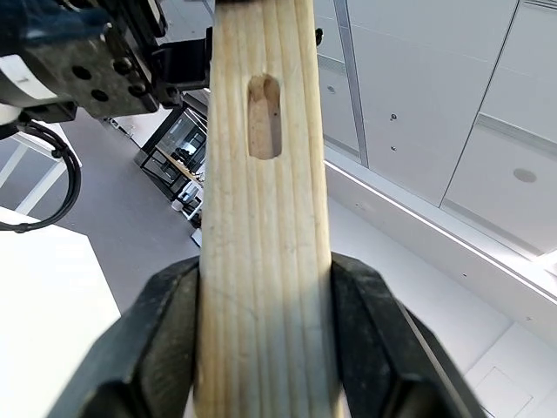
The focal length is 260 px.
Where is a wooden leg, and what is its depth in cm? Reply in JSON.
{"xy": [265, 350], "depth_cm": 7.6}
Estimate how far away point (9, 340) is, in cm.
39.3
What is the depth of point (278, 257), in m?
0.08
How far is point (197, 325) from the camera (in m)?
0.08
